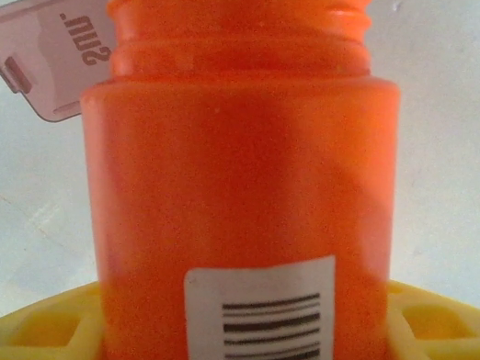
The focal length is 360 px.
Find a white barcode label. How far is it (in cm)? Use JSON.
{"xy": [258, 321], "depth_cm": 5.4}
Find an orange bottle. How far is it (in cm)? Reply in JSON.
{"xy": [240, 129], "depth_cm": 5.0}
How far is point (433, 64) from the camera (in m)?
0.09
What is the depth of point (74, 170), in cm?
16.5
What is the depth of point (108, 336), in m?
0.06
